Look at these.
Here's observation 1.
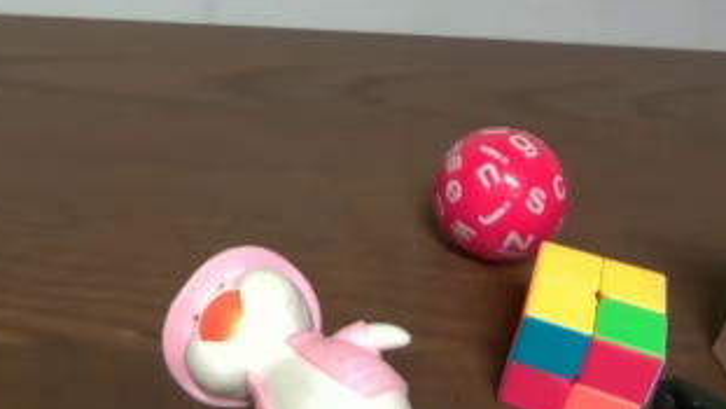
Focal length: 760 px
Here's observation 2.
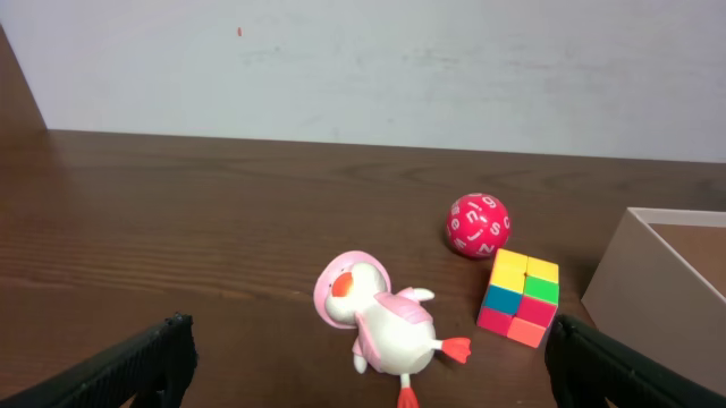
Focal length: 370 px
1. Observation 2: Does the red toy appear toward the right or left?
right
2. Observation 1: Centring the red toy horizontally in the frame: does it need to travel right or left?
left
